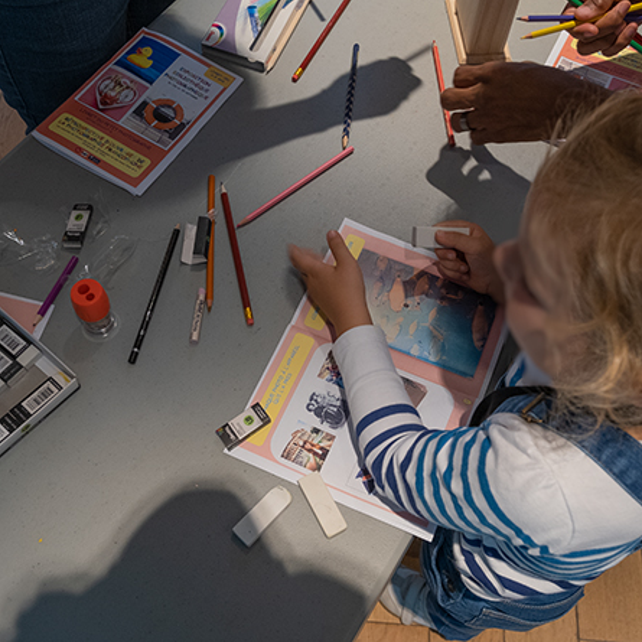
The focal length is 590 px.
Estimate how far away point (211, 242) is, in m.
0.89
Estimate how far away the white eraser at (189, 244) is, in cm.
87.0
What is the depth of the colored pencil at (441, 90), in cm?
104.5
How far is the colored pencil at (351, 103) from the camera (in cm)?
101.3
